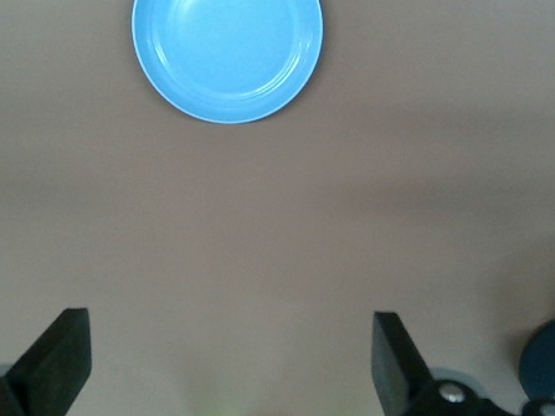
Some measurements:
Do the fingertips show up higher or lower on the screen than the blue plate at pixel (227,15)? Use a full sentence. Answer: The fingertips are lower in the shot.
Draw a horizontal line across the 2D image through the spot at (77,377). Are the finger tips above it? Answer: Yes.
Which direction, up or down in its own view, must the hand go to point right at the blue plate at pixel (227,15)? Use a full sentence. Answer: Aiming the end effector at the blue plate at pixel (227,15) requires, in the camera image, a move up.
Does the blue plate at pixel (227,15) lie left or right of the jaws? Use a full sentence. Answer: The side of the gripper that the blue plate at pixel (227,15) is on is the left.
